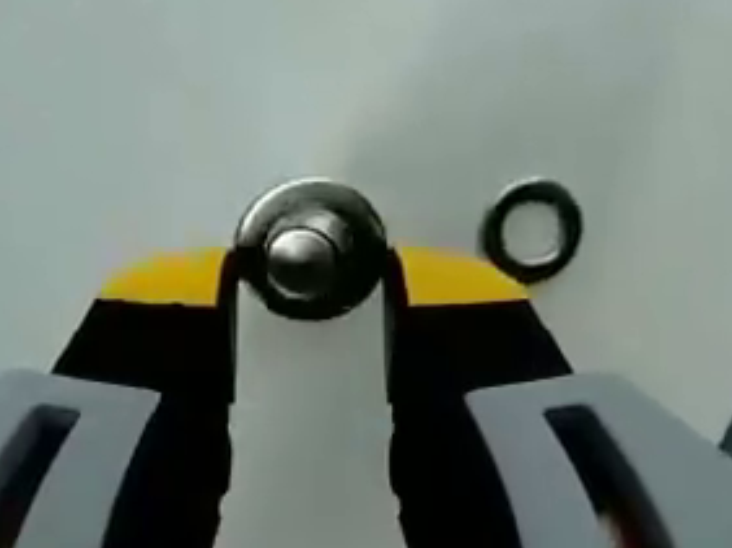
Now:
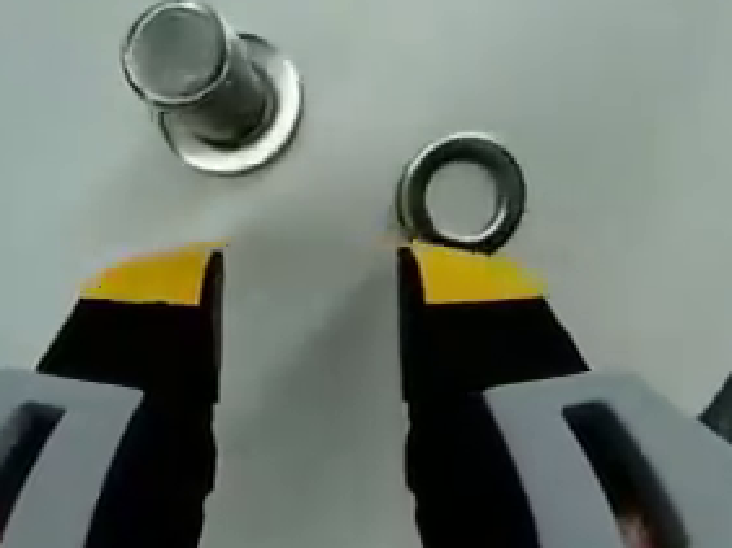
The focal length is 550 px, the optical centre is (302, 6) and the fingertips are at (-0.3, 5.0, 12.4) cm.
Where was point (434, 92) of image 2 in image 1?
[477, 149]
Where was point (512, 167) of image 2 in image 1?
[567, 198]
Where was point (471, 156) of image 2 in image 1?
[528, 196]
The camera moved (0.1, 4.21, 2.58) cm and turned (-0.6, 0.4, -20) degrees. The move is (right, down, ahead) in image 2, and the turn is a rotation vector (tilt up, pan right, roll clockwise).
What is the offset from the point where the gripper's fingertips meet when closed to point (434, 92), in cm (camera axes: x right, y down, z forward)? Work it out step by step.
Same point in image 1: (477, 149)
Lens distortion: too large to triangulate
Depth by eye ≈ 14.8 cm
Right of the camera ≈ 3.7 cm
Down from the camera ≈ 2.4 cm
From the fingertips = (right, down, depth) - fingertips = (3.7, 2.4, 14.8) - (-0.3, 5.0, 12.4) = (4.0, -2.6, 2.4) cm
Between the fingers? no
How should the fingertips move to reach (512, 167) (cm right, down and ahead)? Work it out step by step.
Same point in image 1: (567, 198)
Lens distortion: too large to triangulate
Depth by eye ≈ 14.0 cm
Right of the camera ≈ 5.8 cm
Down from the camera ≈ 4.5 cm
From the fingertips = (right, down, depth) - fingertips = (5.8, 4.5, 14.0) - (-0.3, 5.0, 12.4) = (6.1, -0.5, 1.6) cm
Between the fingers? no
